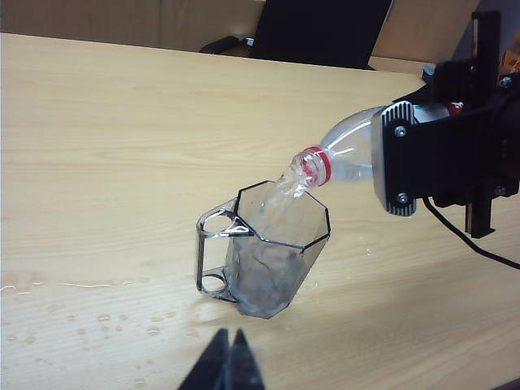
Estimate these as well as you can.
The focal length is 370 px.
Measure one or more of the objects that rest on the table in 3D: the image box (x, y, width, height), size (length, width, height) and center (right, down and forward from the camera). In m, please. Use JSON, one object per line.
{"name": "clear plastic cup", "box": [196, 181, 135, 137], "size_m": [0.099, 0.070, 0.102], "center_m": [-0.003, 0.051, 0.318]}

